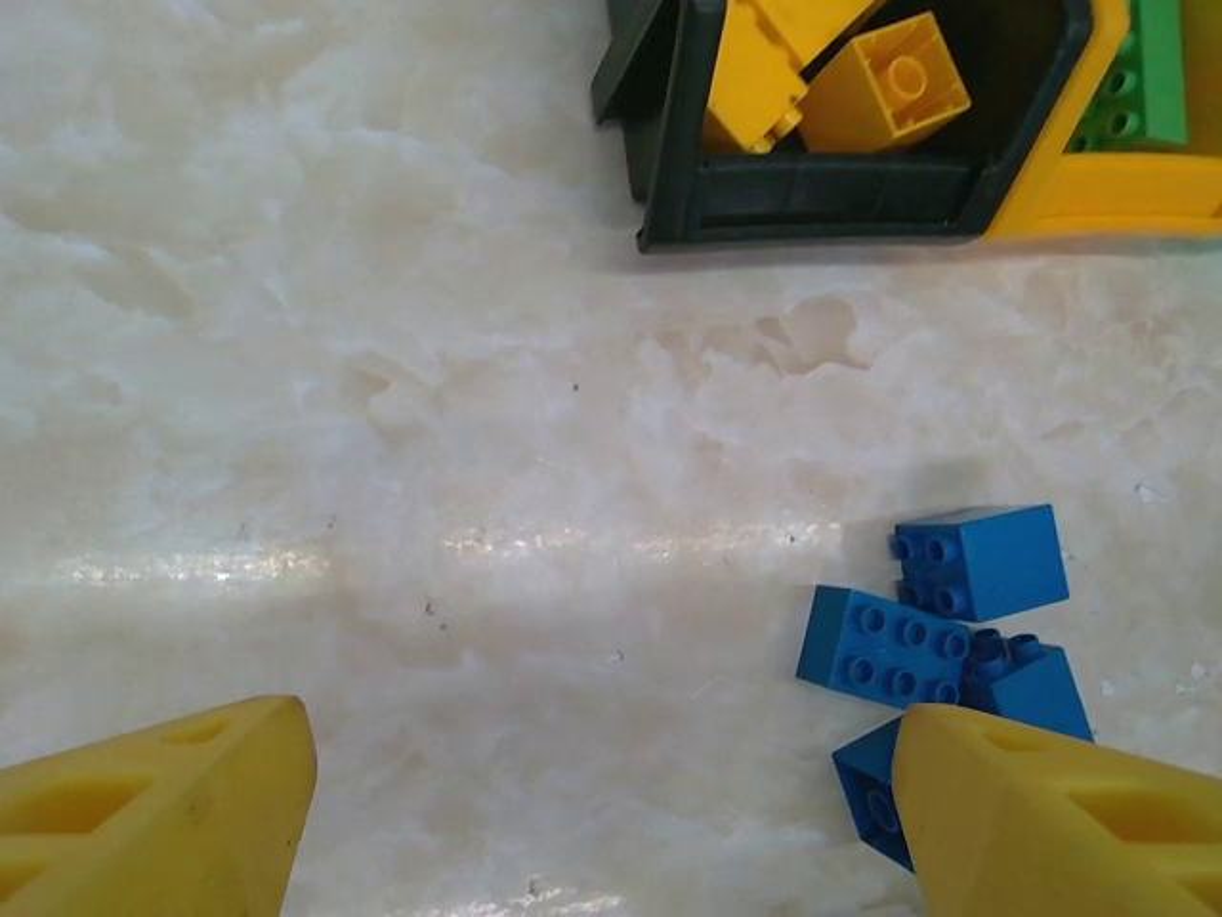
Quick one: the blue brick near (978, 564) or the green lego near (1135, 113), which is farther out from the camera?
the green lego
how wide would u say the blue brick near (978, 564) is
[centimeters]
3.4 centimetres
